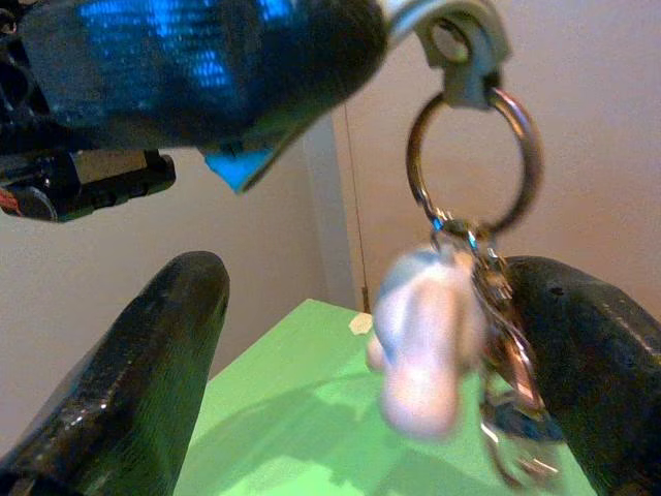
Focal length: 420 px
what depth is the surface at 152,293 at
(Unit: centimeters) Roughly is fine. 8 centimeters
what depth is the white charm at pixel 422,340 at
(Unit: centimeters) Roughly is fine. 9 centimeters
what depth is the metal clasp at pixel 454,40 at
(Unit: centimeters) Roughly is fine. 7 centimeters
what depth is the surface at 599,408 at
(Unit: centimeters) Roughly is fine. 7 centimeters
what depth is the surface at 294,438 at
(Unit: centimeters) Roughly is fine. 45 centimeters
what depth is the surface at 484,350 at
(Unit: centimeters) Roughly is fine. 9 centimeters
Depth of the surface at 233,41 from the viewer, in centimeters? Roughly is fine. 6 centimeters
What's the distance to the surface at 595,326 from the camera position, in centimeters? Roughly is fine. 7 centimeters
